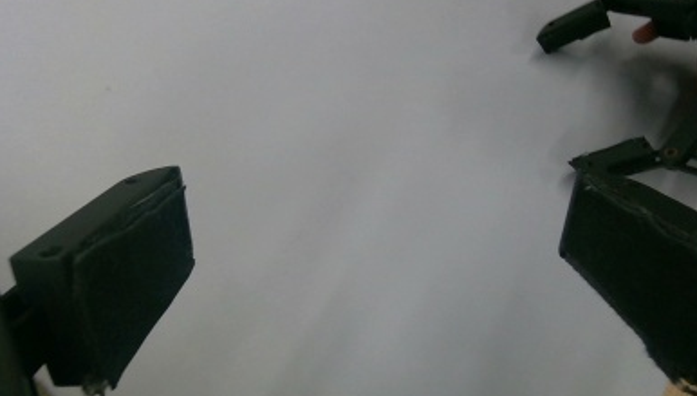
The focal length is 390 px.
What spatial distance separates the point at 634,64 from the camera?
26.6 cm

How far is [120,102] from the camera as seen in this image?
0.837 ft

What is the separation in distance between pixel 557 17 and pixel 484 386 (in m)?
0.252

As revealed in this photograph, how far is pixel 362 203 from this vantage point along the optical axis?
0.230 metres

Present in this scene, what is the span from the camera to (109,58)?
0.266m

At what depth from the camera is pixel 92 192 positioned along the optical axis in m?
0.234

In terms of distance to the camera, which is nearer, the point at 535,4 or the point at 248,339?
the point at 248,339

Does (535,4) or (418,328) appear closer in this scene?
(418,328)

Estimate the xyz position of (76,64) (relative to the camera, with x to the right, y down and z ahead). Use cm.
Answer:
(-18.5, -9.1, 26.4)

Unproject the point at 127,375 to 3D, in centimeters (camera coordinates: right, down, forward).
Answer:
(-11.4, 9.1, 20.2)

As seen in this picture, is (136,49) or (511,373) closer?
(511,373)

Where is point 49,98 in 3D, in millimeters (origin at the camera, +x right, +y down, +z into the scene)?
(-196, -65, 255)

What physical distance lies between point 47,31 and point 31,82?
0.138 ft

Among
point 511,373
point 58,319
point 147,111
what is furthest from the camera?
point 147,111

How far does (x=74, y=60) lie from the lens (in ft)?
0.871

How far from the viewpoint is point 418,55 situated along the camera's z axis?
0.869 ft

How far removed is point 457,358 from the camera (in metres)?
0.207

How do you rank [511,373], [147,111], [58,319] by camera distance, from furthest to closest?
1. [147,111]
2. [511,373]
3. [58,319]

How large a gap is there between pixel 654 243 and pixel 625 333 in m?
0.186

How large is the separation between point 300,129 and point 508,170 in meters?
0.131

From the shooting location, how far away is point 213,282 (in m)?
0.218

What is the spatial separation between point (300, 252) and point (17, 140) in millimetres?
195
